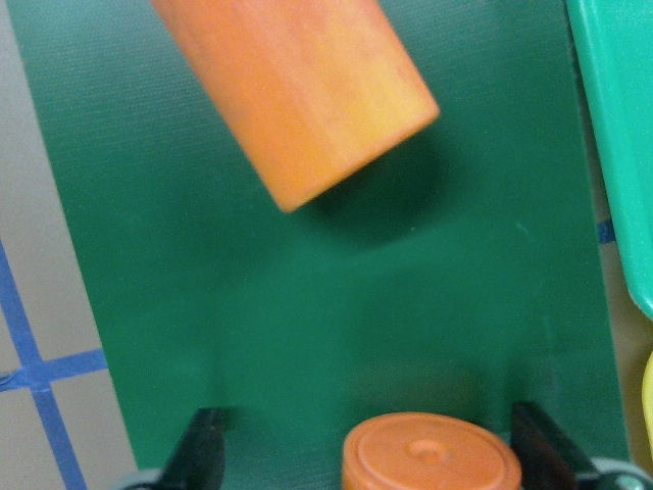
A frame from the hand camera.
What's the camera's distance to the upright orange cylinder at column 429, row 458? Use a full sentence.
The upright orange cylinder at column 429, row 458 has a depth from the camera of 11.9 centimeters.
Work out how far the spot at pixel column 397, row 313 is from the camera's viewpoint. Use a full sentence.
Measured from the camera, the spot at pixel column 397, row 313 is 13.9 centimeters away.
please estimate depth for the spot at pixel column 121, row 297
Use a full sentence.
The distance between the lens and the spot at pixel column 121, row 297 is 13.9 centimeters.
